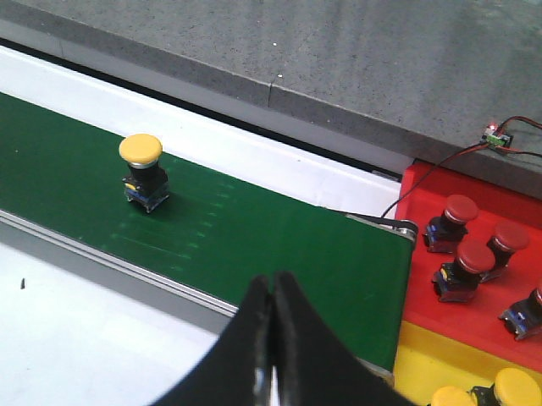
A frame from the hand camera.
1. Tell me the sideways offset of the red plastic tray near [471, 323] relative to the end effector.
Approximately 21.9 centimetres right.
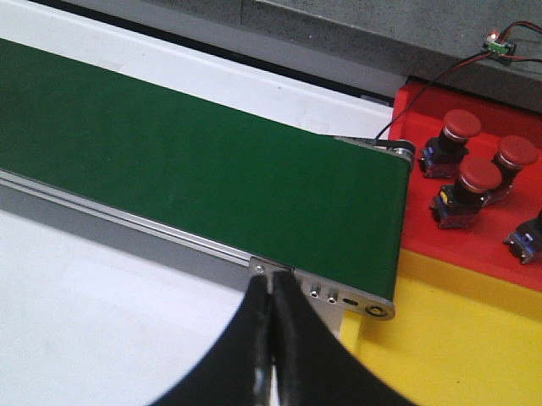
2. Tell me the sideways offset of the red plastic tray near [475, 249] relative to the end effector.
Approximately 20.4 centimetres right.
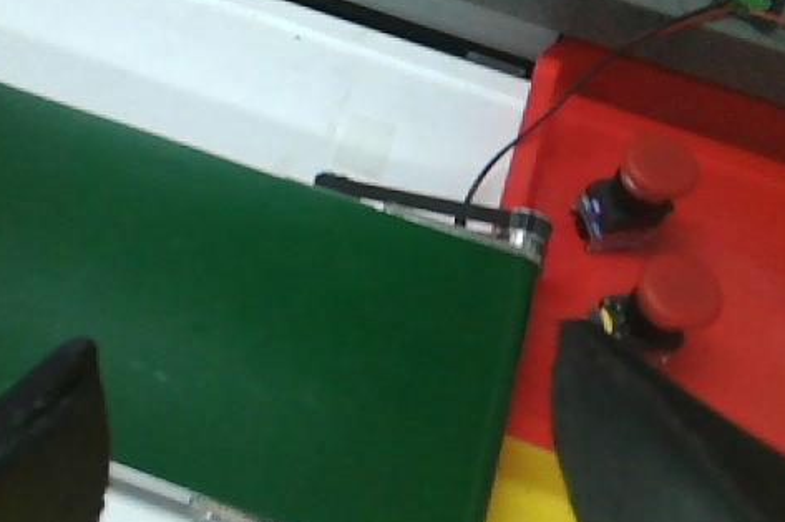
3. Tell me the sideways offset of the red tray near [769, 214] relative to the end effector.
Approximately 25.7 centimetres right.
